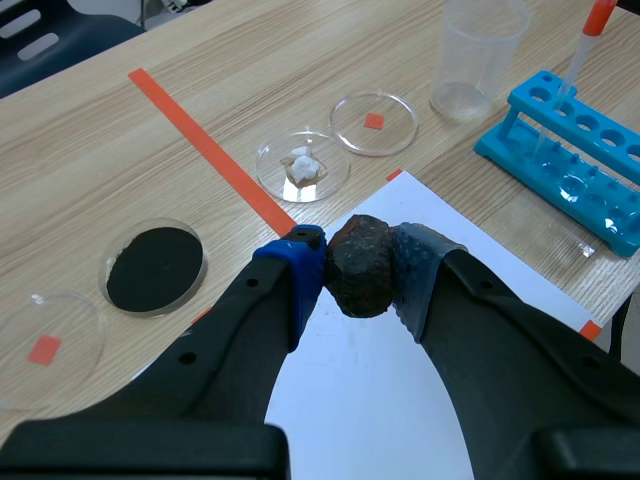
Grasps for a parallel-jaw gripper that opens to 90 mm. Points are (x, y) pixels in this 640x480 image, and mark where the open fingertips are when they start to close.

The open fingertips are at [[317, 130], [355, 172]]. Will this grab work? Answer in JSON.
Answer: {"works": false, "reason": "misses"}

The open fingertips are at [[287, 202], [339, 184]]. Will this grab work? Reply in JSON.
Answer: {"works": false, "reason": "misses"}

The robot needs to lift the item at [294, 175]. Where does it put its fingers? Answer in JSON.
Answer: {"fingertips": [[275, 176], [325, 160]]}

